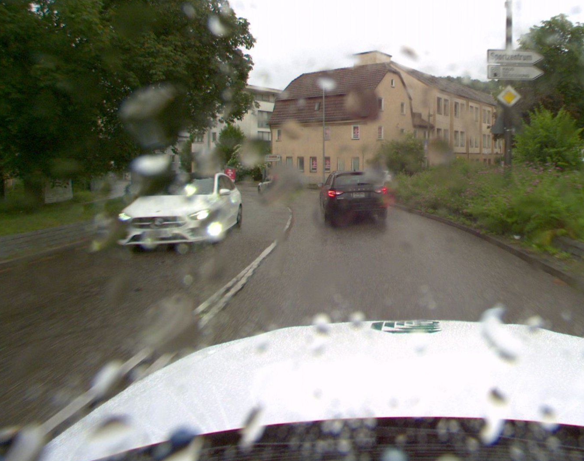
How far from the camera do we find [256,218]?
14898 mm

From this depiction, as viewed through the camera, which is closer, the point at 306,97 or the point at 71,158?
the point at 71,158

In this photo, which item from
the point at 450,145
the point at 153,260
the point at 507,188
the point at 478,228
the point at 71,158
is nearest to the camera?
the point at 507,188

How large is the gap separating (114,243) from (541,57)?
10.7 meters

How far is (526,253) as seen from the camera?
19.4ft

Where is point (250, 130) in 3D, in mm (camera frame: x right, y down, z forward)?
(-5244, -13609, 59762)

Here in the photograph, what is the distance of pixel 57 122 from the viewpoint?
12.5m

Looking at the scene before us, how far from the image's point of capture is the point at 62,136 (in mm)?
14003

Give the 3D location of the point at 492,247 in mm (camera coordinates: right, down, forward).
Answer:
(3439, 347, 6818)

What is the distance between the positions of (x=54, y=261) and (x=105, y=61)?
5.81m

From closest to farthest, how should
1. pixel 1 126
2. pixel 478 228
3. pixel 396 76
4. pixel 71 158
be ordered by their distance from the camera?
pixel 478 228 → pixel 1 126 → pixel 71 158 → pixel 396 76

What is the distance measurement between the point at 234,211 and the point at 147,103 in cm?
1450

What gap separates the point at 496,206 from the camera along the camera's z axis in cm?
750

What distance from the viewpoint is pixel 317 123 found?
4150cm

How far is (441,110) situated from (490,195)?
142 feet

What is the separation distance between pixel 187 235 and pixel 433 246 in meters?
5.02

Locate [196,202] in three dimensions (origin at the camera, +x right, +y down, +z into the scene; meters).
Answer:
(-1.89, -0.62, 9.68)

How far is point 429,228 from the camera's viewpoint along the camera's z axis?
9.41m

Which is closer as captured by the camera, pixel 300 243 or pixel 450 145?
pixel 300 243

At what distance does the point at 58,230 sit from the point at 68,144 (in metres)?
4.74

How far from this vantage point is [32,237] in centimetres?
966

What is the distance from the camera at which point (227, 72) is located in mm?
14655

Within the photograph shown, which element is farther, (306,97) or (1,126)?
(306,97)
